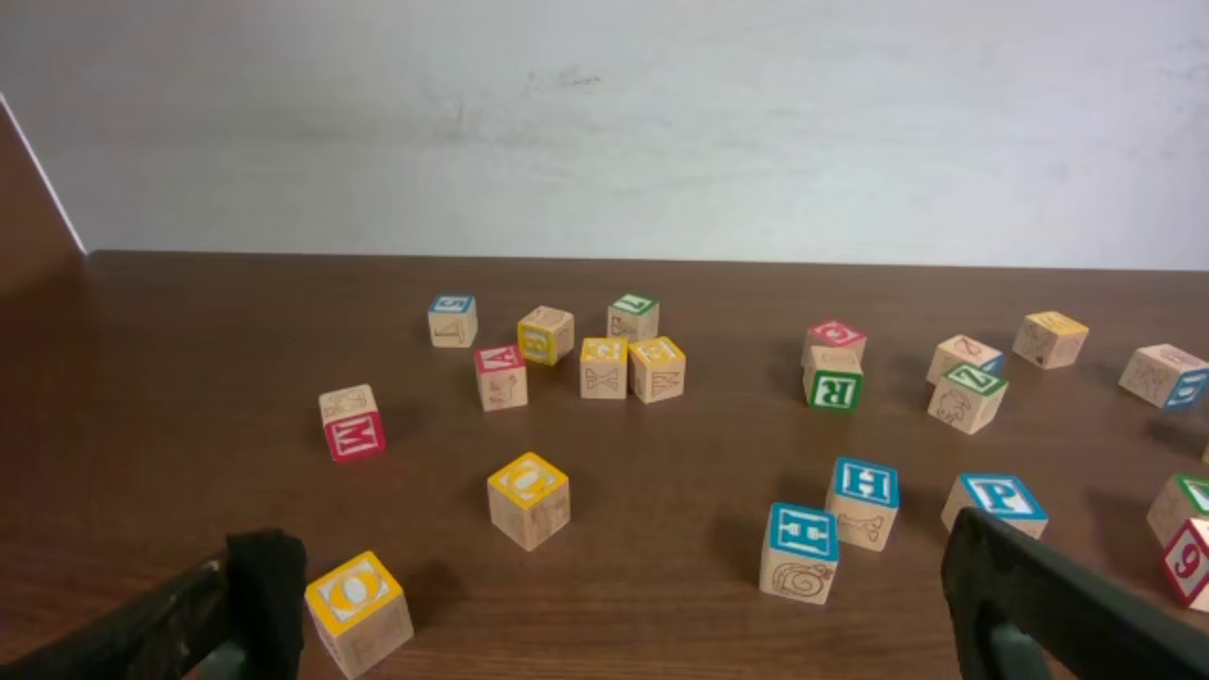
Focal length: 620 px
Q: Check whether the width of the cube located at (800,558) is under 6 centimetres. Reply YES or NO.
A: YES
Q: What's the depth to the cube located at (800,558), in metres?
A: 0.269 metres
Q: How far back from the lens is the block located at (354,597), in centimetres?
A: 24.8 centimetres
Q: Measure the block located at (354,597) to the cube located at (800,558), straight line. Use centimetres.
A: 18.9 centimetres
